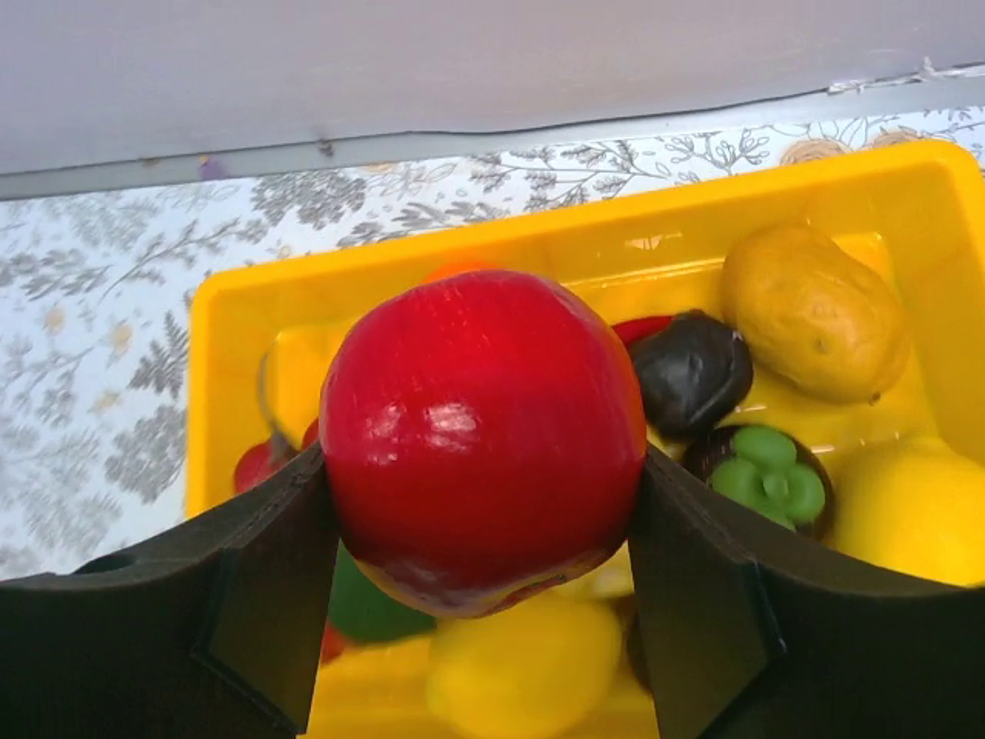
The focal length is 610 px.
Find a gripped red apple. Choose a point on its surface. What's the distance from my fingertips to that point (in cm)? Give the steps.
Where the fingertips would meet: at (487, 454), depth ≈ 14.9 cm
Gripped red apple: at (480, 439), depth ≈ 10.8 cm
Ahead = object depth - fingertip depth = 10.8 - 14.9 = -4.1 cm
Right of the fingertips ≈ -0.1 cm
Down from the fingertips ≈ -0.8 cm
Total distance = √(ahead² + right² + down²) = √((-4.1)² + (-0.1)² + (-0.8)²) = 4.2 cm
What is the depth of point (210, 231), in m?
0.399
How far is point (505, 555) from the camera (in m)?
0.113
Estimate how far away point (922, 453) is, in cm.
24.1
